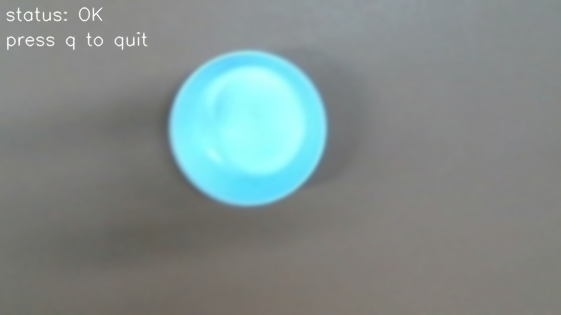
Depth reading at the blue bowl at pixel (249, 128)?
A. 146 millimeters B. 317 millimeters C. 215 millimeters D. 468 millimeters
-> D.
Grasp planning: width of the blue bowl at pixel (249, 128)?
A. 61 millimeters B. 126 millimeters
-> B.
